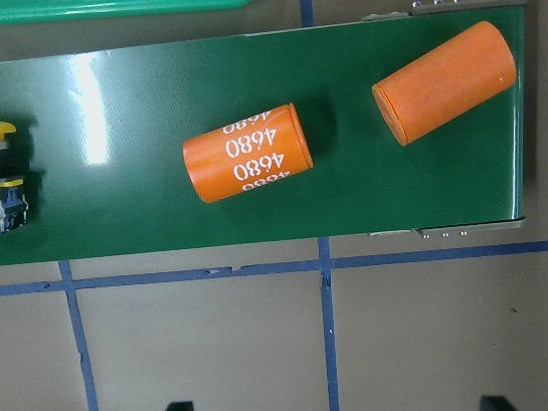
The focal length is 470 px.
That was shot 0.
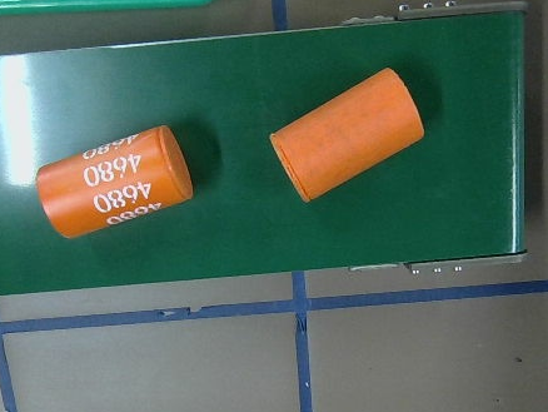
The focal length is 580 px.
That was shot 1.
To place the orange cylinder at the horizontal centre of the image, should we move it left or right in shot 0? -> left
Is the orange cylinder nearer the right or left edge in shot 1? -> left
